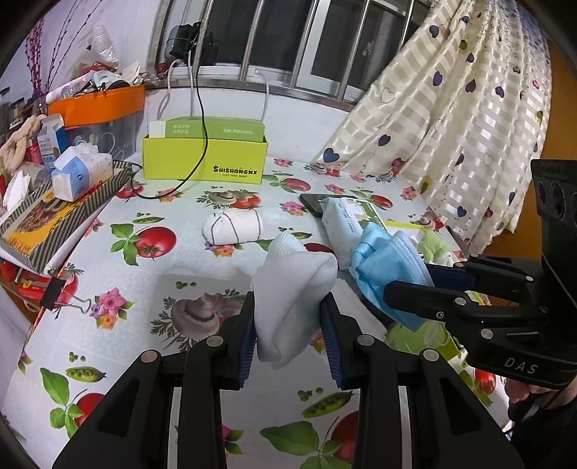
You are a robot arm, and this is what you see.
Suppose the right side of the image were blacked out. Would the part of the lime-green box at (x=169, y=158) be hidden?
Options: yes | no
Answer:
no
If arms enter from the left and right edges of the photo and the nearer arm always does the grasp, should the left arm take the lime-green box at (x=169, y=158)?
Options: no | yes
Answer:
yes
